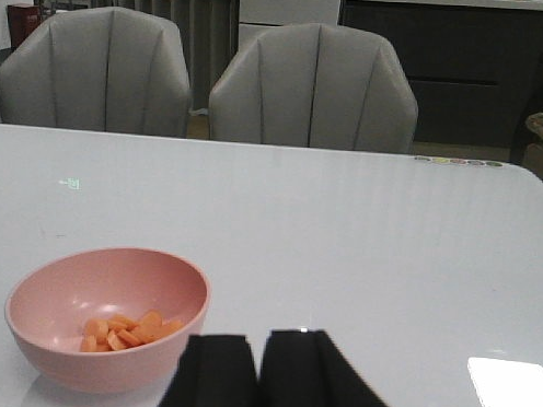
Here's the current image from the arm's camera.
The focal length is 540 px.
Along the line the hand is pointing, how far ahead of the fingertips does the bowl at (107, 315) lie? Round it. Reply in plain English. Depth-wise, along the approach, the bowl at (107, 315) lies in front of the fingers by 27 centimetres.
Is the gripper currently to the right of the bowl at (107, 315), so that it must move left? Yes.
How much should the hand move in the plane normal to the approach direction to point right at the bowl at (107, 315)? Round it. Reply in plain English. In gripper coordinates, pointing the fingers straight at the bowl at (107, 315) calls for a shift of 11 centimetres to the left and 14 centimetres down.
